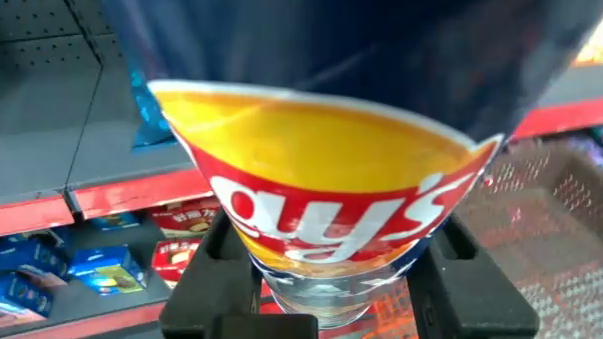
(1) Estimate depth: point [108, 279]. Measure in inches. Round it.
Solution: about 26 in
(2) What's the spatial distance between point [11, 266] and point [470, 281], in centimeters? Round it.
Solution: about 85 cm
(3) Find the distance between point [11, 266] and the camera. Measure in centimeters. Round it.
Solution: about 64 cm
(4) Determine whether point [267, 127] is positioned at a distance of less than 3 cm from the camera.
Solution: no
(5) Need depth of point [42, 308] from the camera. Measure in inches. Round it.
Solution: about 27 in
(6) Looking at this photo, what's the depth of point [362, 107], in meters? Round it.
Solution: about 0.04 m
